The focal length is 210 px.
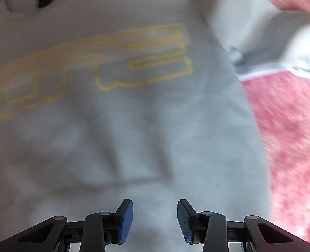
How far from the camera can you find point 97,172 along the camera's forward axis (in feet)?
0.551

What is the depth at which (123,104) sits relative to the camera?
191 millimetres

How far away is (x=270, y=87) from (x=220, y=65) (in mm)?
66

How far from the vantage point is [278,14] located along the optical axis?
0.260 meters

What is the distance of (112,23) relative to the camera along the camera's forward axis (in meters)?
0.231

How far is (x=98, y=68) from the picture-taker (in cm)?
20.8

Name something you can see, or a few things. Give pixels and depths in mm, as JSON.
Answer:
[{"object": "light blue sweatshirt", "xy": [103, 127], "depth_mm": 182}]

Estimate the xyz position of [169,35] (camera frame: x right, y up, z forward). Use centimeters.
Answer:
(1.7, 10.5, 22.5)

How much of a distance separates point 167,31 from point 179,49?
33mm

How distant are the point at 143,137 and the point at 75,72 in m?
0.105

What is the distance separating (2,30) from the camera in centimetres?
23.0

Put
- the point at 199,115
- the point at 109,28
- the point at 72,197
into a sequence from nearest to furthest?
1. the point at 72,197
2. the point at 199,115
3. the point at 109,28

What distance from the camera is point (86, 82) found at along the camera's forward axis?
0.662ft

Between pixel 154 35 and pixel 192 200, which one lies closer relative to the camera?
pixel 192 200

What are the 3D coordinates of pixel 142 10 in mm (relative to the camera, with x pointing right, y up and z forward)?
(-14, 150, 239)

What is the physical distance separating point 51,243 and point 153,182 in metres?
0.113

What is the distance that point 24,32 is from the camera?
0.227 meters
